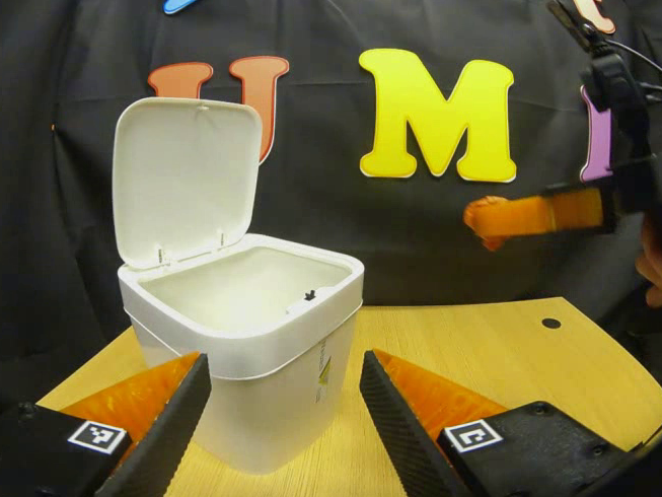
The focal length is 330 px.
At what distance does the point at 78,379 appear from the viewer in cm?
37.5

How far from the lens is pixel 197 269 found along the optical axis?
33.8cm

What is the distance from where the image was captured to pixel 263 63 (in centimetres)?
54.0

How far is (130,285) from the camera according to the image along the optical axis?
0.808 feet

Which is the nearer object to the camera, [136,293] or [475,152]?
[136,293]

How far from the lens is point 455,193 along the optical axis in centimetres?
62.6

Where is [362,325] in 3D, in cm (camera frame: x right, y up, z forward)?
(6.8, -18.2, 66.2)

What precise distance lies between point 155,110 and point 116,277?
612 millimetres

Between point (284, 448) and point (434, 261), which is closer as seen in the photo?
point (284, 448)

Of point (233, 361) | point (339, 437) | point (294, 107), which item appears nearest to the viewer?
point (233, 361)

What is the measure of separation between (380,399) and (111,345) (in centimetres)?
60.6

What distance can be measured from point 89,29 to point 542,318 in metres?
1.381

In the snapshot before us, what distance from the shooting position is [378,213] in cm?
64.2

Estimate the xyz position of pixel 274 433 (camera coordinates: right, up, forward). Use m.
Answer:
(-0.048, -0.206, 0.265)

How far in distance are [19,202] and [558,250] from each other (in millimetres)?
1290

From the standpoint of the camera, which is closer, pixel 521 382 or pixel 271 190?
pixel 521 382

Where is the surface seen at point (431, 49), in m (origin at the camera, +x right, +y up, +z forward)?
(0.225, 0.460, 0.533)

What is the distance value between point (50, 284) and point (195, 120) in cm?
66.5

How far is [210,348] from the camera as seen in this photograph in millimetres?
198

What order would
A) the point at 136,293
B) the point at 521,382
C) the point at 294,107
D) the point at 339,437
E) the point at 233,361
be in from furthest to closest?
1. the point at 294,107
2. the point at 521,382
3. the point at 339,437
4. the point at 136,293
5. the point at 233,361

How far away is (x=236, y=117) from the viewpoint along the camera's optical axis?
1.070 feet

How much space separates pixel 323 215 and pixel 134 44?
0.642 m

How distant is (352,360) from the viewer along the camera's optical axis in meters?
0.556
